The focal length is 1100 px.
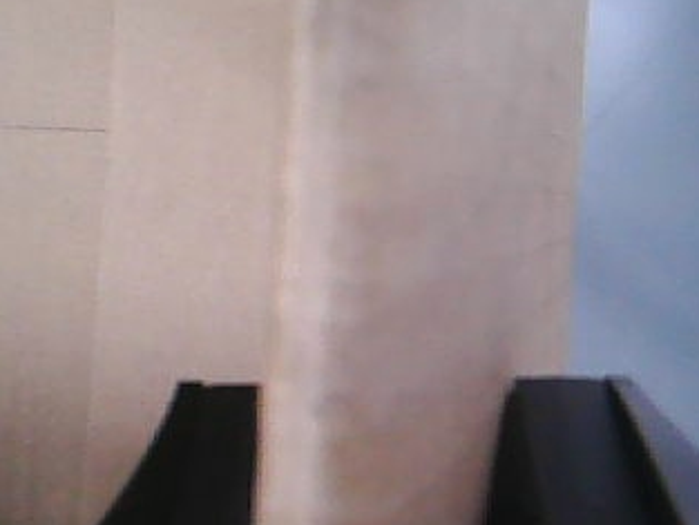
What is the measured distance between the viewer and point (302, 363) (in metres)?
0.074

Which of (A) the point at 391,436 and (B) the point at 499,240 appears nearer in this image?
(A) the point at 391,436

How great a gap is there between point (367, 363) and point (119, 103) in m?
0.280

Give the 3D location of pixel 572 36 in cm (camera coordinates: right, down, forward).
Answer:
(3.8, -3.8, 18.5)

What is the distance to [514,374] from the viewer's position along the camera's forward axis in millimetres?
120

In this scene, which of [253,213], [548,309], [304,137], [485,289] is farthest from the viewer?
[253,213]

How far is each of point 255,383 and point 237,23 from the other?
0.106m

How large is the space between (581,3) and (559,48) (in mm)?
42

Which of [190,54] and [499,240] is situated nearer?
[499,240]

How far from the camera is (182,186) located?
1.095 feet

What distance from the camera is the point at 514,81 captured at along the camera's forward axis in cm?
12.3

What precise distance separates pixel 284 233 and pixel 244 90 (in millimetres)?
258

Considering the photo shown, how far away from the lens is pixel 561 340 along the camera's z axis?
18.6 centimetres

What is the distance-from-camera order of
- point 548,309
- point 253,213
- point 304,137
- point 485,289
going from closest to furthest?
point 304,137 < point 485,289 < point 548,309 < point 253,213

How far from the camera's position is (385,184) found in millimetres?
79

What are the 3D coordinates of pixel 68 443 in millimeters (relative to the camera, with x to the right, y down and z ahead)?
(-85, 54, 349)

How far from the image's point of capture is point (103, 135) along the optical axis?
1.126 ft

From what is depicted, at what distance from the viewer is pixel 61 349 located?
351 mm

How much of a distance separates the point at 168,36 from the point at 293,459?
10.94 inches

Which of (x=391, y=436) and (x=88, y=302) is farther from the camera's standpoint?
(x=88, y=302)

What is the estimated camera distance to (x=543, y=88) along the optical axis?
147mm

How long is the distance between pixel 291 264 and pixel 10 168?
30.0 cm

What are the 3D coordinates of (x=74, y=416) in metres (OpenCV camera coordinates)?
(-0.083, 0.046, 0.348)
